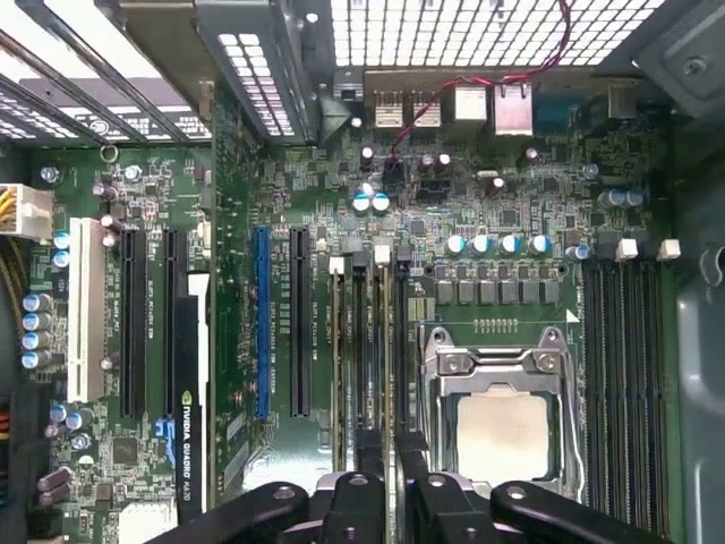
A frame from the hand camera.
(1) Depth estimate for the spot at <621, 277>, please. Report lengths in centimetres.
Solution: Around 21.9cm.
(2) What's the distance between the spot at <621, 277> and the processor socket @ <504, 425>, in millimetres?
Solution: Around 93mm.
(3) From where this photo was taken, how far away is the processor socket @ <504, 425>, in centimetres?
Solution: Around 21.2cm.
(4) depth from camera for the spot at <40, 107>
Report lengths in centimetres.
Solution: Around 17.9cm.
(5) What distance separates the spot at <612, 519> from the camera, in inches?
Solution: Around 3.7in.
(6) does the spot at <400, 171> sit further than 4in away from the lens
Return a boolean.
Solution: True
